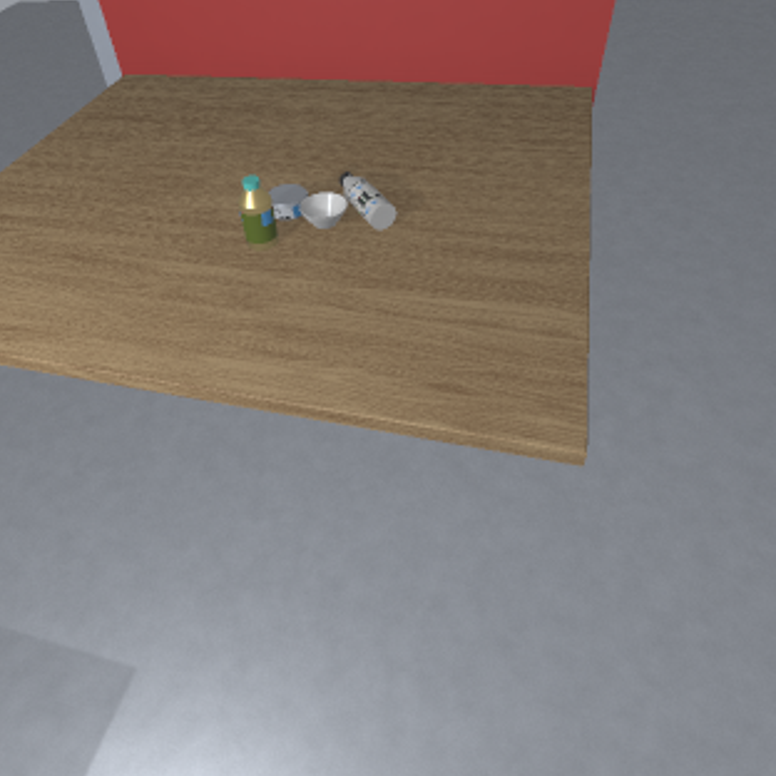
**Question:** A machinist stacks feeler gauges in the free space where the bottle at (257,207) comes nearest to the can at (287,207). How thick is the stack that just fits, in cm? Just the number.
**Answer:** 4

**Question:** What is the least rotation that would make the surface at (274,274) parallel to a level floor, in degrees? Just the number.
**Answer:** 0

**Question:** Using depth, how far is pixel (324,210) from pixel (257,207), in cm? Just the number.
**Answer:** 17

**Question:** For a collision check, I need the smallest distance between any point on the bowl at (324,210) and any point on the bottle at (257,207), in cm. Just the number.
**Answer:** 5

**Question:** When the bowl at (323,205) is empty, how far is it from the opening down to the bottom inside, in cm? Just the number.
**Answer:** 4

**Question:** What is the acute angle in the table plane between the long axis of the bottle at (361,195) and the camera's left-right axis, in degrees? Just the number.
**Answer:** 62

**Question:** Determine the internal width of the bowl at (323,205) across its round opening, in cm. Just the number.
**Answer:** 9

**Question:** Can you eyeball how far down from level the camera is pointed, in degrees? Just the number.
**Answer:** 48

